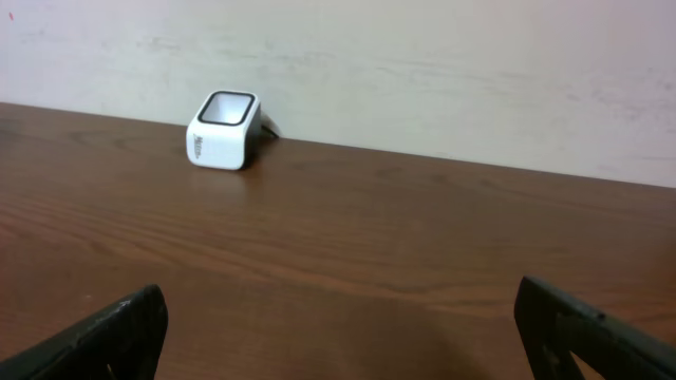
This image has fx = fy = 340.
**Camera distance of the pale wall at (424, 63)?**
50.8cm

**Estimate how far from the lens point (88, 252) is.**
33.4cm

**Give me the range from the camera to point (380, 39).**
50.1cm

**Which one is more distant from the lens: point (39, 240) or point (45, 117)?**
Point (45, 117)

**What depth would a depth sensor at the camera report for point (376, 39)?**
50.3cm

**i need the depth for point (436, 160)**
57.2cm

**Please report the distance between the lens and point (489, 363).**
26.4cm

**Say how far the pale wall at (424, 63) is from point (380, 39).**
7.3cm

